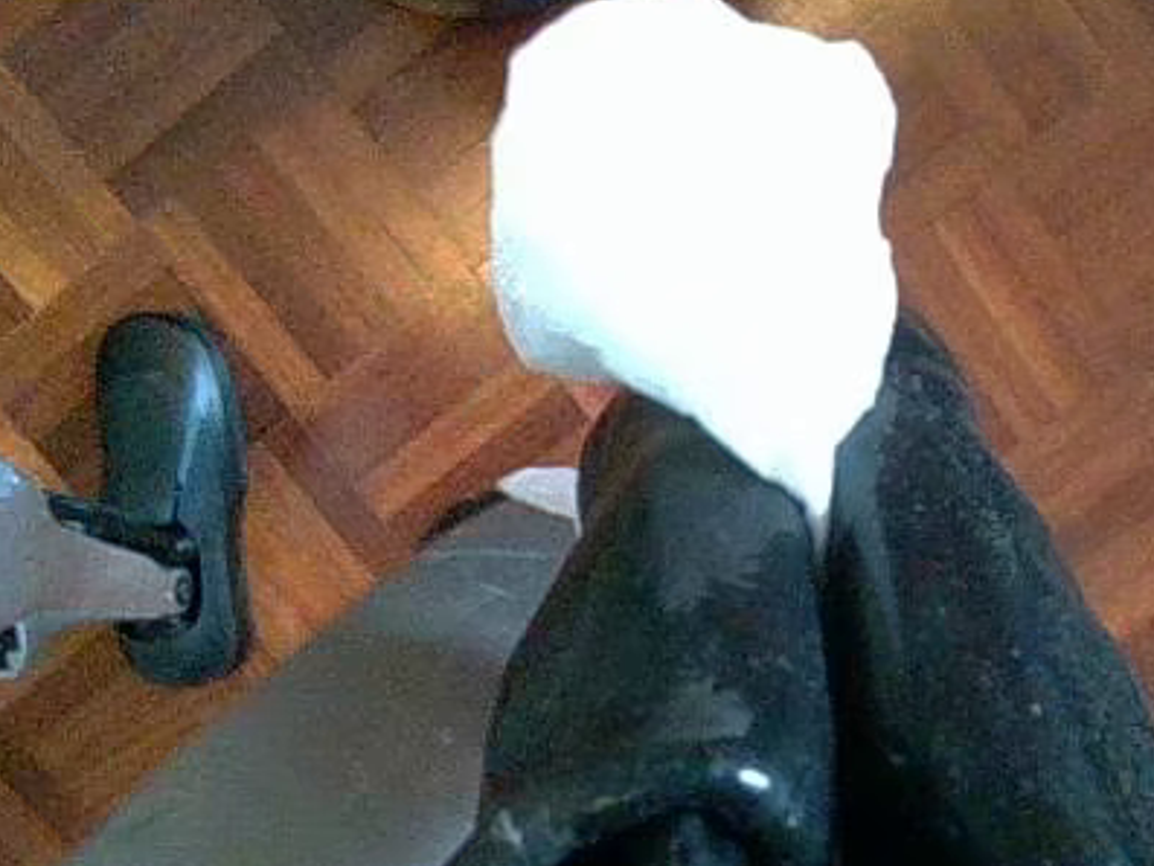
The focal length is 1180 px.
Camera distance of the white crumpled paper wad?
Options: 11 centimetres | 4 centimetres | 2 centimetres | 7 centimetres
7 centimetres
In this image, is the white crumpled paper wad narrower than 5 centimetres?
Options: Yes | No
Yes
